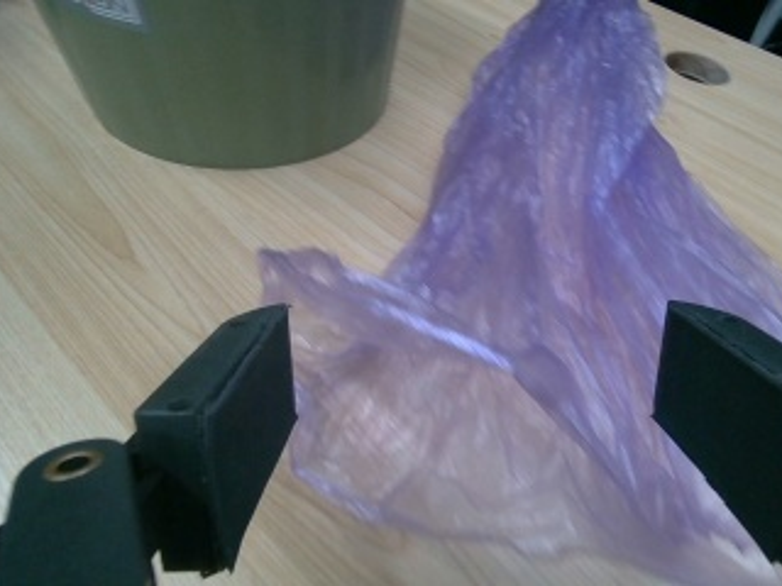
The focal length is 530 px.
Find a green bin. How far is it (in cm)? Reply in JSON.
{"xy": [230, 84], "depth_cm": 22.3}
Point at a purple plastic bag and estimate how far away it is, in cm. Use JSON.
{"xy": [480, 433], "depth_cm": 18.3}
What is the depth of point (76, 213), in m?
0.226
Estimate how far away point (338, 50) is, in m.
0.238
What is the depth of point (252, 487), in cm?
7.9
